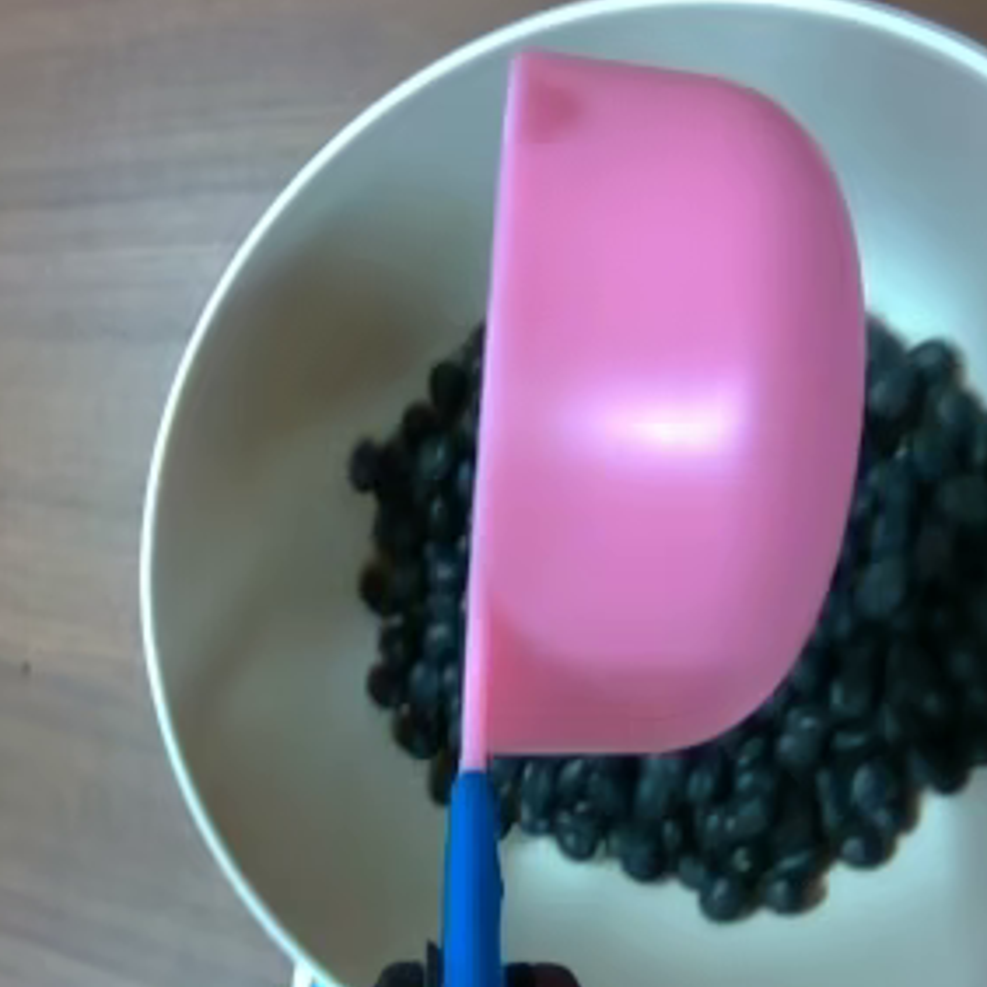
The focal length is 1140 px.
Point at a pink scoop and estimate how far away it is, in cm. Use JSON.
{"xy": [677, 320], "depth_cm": 9.6}
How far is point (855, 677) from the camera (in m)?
0.198
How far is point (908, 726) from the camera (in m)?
0.197
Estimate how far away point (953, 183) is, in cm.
17.3
